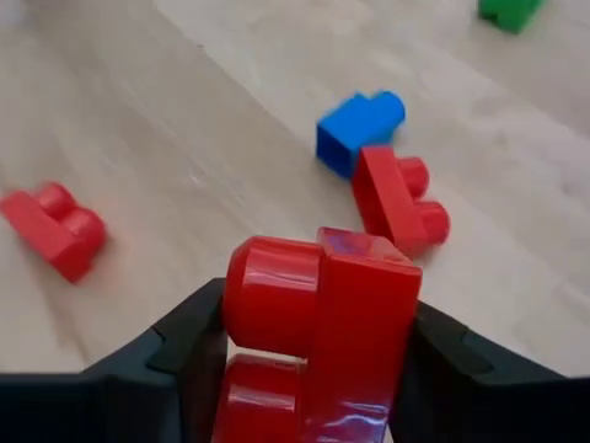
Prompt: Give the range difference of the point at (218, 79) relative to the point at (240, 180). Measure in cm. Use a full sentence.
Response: How much farther the point at (218, 79) is than the point at (240, 180) from the camera: 4.7 cm.

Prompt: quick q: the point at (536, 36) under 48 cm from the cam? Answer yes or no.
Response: yes

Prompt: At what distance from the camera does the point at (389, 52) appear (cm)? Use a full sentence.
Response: The depth of the point at (389, 52) is 32.6 cm.

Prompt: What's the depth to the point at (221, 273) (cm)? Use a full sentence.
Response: From the lens, the point at (221, 273) is about 23.8 cm away.

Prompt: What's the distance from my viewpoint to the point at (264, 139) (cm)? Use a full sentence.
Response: Looking through the camera, the point at (264, 139) is about 28.7 cm away.

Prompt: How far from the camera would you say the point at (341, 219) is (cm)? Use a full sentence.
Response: The depth at the point at (341, 219) is 25.3 cm.

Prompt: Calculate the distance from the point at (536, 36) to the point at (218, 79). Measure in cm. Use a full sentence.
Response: The real-world distance between the point at (536, 36) and the point at (218, 79) is approximately 25.3 cm.

